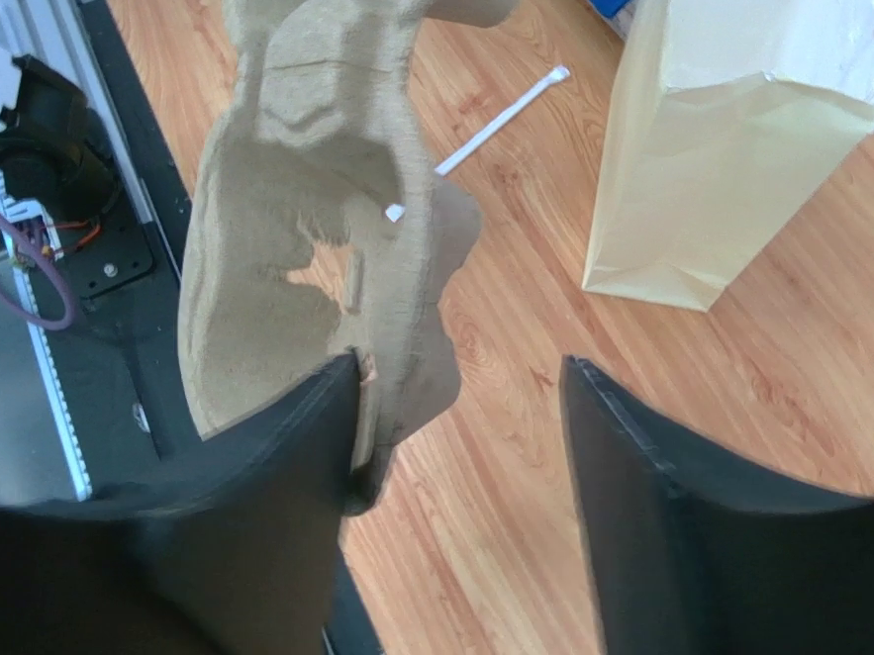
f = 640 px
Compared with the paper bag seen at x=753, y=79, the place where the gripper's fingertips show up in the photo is lower.
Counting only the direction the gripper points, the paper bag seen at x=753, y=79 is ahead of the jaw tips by 196 millimetres.
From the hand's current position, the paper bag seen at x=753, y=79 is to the right.
